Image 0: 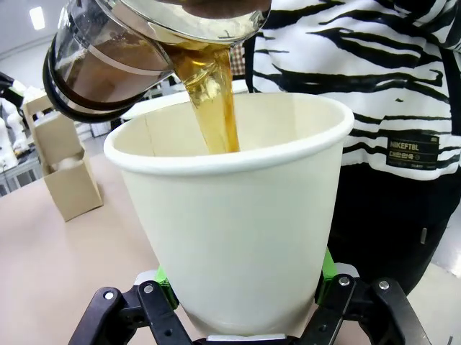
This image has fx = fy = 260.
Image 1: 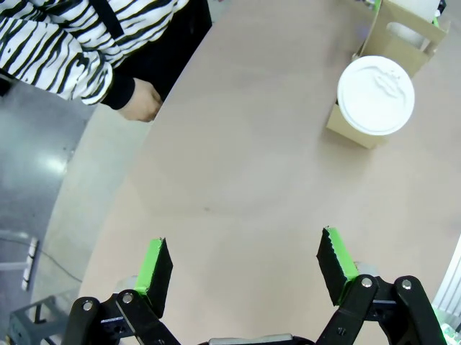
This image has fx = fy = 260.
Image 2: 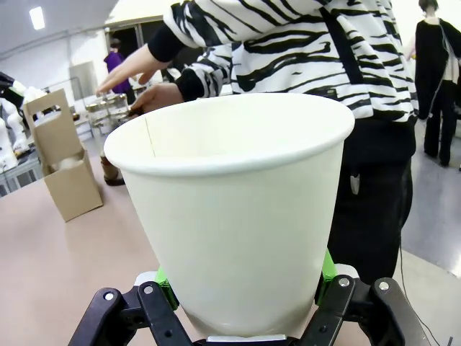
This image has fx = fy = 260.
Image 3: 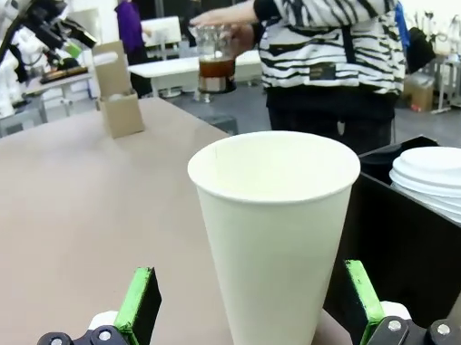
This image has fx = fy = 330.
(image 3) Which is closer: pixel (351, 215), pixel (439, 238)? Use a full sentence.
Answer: Between pixel (351, 215) and pixel (439, 238), the one closer to the camera is pixel (439, 238).
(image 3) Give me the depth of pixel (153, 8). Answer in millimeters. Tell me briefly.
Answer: Along the camera's viewing axis, pixel (153, 8) is 5870 millimetres out.
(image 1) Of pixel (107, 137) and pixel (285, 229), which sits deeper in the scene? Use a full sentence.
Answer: Of the pair pixel (107, 137) and pixel (285, 229), the one farther out is pixel (107, 137).
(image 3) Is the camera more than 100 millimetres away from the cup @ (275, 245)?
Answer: Yes
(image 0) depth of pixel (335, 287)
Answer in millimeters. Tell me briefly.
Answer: Pixel (335, 287) appears at a camera distance of 90 millimetres.
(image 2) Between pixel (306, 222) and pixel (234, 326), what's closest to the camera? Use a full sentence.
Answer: Of pixel (306, 222) and pixel (234, 326), the lower depth value goes to pixel (306, 222).
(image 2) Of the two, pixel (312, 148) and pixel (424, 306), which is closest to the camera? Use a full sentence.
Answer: When pixel (312, 148) and pixel (424, 306) are compared by distance to the camera, the closer is pixel (312, 148).
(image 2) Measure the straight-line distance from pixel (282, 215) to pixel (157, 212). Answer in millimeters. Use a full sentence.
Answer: Measured in 3D, the distance from pixel (282, 215) to pixel (157, 212) is 34 millimetres.
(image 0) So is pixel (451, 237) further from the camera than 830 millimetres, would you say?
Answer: Yes
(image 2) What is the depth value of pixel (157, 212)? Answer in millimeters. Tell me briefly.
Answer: The camera sees pixel (157, 212) at a depth of 71 millimetres.
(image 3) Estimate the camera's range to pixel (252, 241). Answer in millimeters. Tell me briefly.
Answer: Pixel (252, 241) is at a depth of 147 millimetres.
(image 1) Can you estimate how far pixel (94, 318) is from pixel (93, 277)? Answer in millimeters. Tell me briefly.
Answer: The straight-line distance between pixel (93, 277) and pixel (94, 318) is 457 millimetres.
